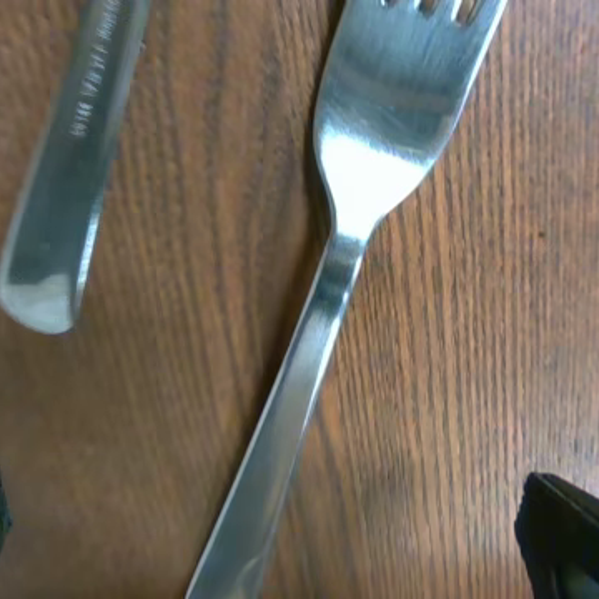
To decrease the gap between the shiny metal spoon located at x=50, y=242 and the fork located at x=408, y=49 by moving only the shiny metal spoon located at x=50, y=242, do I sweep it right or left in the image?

Right

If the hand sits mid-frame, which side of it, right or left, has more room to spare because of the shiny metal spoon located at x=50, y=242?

Right

